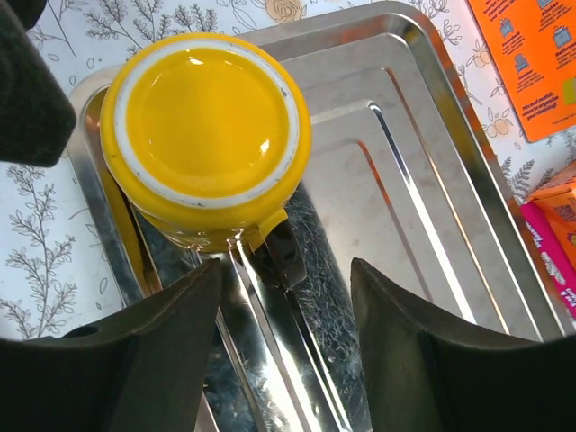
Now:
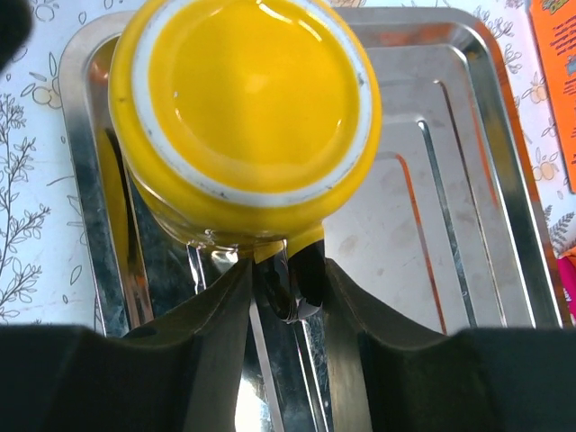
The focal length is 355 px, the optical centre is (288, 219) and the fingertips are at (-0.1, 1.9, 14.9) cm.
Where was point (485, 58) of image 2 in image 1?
[423, 37]
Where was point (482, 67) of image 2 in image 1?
[422, 46]
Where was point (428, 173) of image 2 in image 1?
[388, 149]
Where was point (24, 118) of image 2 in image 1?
[42, 169]
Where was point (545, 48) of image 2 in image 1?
[481, 16]
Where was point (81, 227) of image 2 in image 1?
[100, 247]
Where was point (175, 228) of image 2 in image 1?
[175, 236]
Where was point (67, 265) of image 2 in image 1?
[96, 279]
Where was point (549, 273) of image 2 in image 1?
[513, 219]
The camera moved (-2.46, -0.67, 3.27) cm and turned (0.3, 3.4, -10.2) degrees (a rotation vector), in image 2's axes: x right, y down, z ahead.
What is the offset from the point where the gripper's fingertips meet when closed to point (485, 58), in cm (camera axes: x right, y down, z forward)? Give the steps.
Match in image 1: (423, 37)
Lens distortion: small
Corrected for the turn = (423, 37) rotated by (-0.3, -3.4, 10.2) degrees = (428, 68)
Shift in x = 428 - 485 = -57 px
Pixels from centre = 428 - 288 = 140 px
Depth = (focal length * move right - pixels from centre * move ahead) / shift = (355 * (-2.46) - 140 * 3.27) / (-57) = (-873.3 - 457.8) / (-57) = -1331.1 / (-57) = 23.4 cm
Right of the camera: about 13.2 cm
Down from the camera: about -10.8 cm
Offset = (right, down, depth) - fingertips = (13.2, -10.8, 23.4) - (-0.1, 1.9, 14.9) = (13.3, -12.7, 8.5) cm
Between the fingers? no
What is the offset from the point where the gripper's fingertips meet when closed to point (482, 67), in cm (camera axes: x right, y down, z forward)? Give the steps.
Match in image 1: (422, 46)
Lens distortion: small
Corrected for the turn = (422, 46) rotated by (-0.3, -3.4, 10.2) degrees = (426, 76)
Shift in x = 426 - 482 = -56 px
Pixels from centre = 426 - 288 = 138 px
Depth = (focal length * move right - pixels from centre * move ahead) / shift = (355 * (-2.46) - 138 * 3.27) / (-56) = (-873.3 - 451.26) / (-56) = -1324.56 / (-56) = 23.7 cm
Right of the camera: about 13.2 cm
Down from the camera: about -10.3 cm
Offset = (right, down, depth) - fingertips = (13.2, -10.3, 23.7) - (-0.1, 1.9, 14.9) = (13.3, -12.2, 8.8) cm
Between the fingers? no
